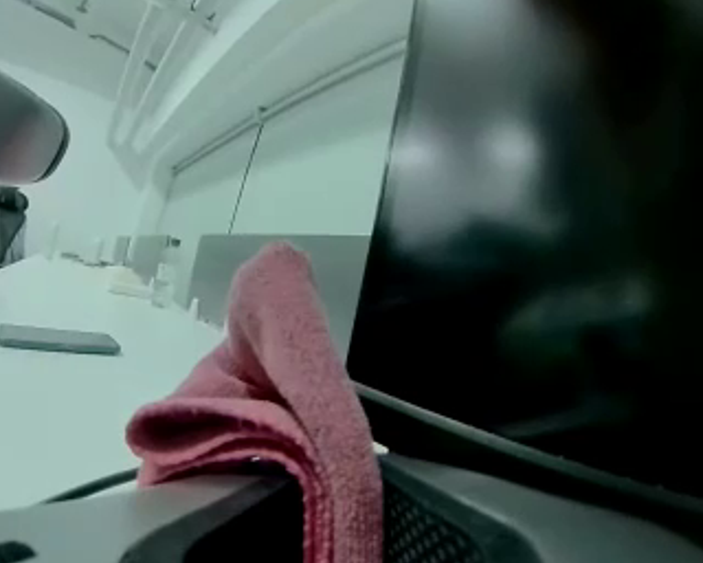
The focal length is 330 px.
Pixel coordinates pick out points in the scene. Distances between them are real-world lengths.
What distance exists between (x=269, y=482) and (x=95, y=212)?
3.84 meters

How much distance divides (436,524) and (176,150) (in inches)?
125.47

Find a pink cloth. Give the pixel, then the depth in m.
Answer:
[295,421], 0.088 m

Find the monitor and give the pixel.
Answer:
[684,159]

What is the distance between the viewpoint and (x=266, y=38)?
1.30 meters

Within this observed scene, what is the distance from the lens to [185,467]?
88 millimetres

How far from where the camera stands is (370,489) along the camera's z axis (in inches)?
3.24

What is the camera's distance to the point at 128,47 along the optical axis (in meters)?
2.96

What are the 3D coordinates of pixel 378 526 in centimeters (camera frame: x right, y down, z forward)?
(0.8, 6.9, 8.0)

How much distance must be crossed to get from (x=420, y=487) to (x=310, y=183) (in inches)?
46.50

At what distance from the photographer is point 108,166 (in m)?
2.94

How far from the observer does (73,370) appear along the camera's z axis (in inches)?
12.55

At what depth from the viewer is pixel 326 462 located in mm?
81

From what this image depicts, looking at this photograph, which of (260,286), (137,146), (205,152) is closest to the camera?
(260,286)

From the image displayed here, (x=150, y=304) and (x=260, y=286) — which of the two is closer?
(x=260, y=286)

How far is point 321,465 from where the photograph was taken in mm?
82

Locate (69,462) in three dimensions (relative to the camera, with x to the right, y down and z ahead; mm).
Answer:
(-200, 127, 171)

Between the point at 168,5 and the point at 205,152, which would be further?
the point at 205,152

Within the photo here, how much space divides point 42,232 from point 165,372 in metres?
3.43
